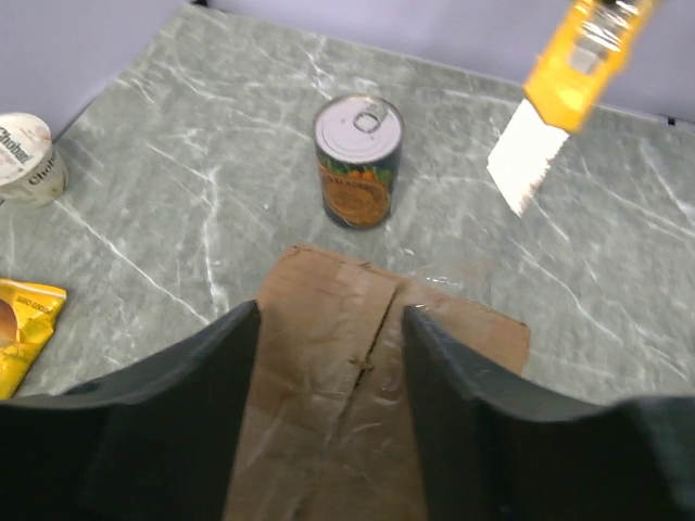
Placing cropped thumbnails of the can at pixel 358,127 and the yellow utility knife at pixel 590,48 side by side in their original left-to-right order, which would be at the left end, the yellow utility knife at pixel 590,48 or the can at pixel 358,127?
=> the can
After img = np.flipud(img), which side of the yellow utility knife at pixel 590,48 is the can at pixel 358,127 on, left or right?
=> left
Considering only the can at pixel 358,127 and the yellow utility knife at pixel 590,48, is the yellow utility knife at pixel 590,48 in the foreground or the background?
=> the foreground
